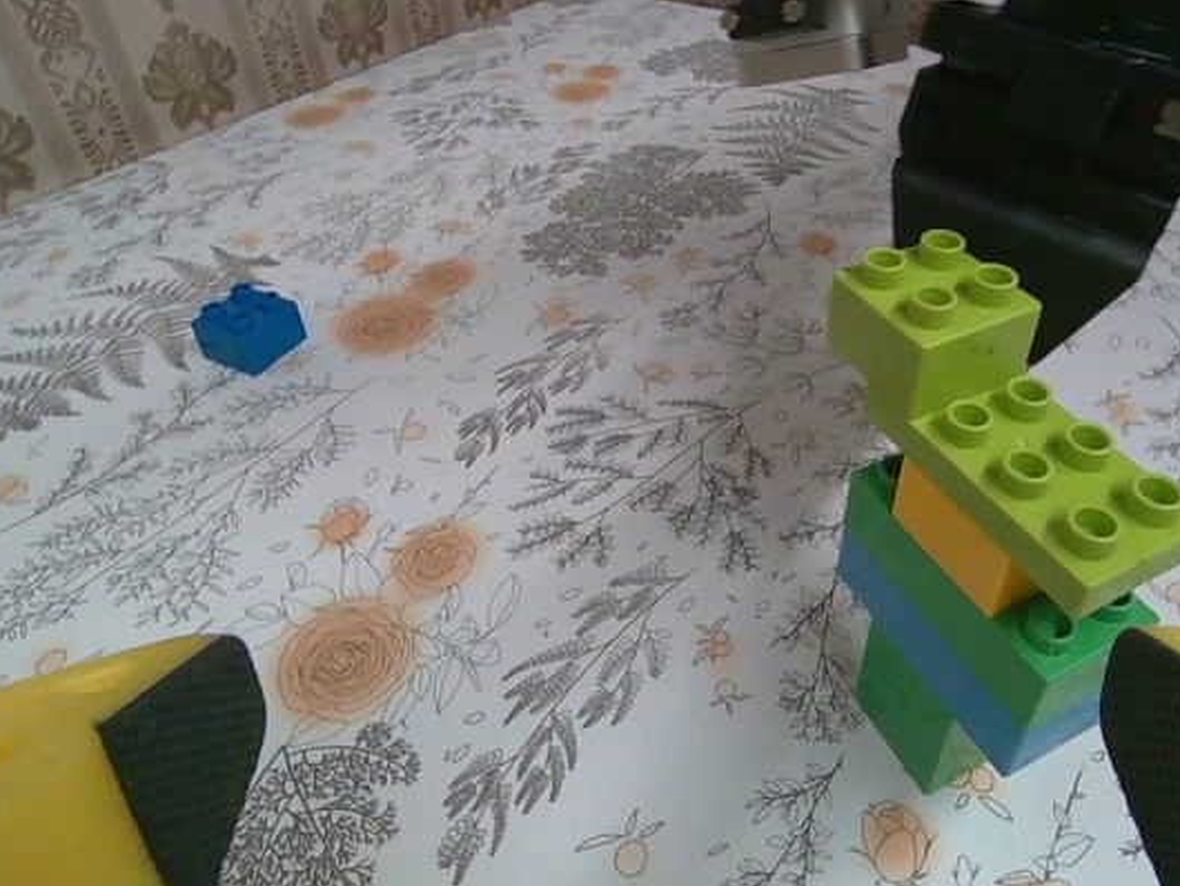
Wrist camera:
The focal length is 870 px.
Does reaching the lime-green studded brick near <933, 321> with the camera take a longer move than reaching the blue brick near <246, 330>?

no

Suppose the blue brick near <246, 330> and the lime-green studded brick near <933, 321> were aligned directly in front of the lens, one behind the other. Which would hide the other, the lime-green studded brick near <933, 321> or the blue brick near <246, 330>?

the lime-green studded brick

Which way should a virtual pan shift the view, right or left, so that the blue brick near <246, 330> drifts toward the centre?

left

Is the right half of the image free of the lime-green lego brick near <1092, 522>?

no

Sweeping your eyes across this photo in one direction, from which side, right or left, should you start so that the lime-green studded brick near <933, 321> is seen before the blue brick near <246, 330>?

right

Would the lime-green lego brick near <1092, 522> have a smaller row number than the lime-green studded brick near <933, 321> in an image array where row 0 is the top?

no

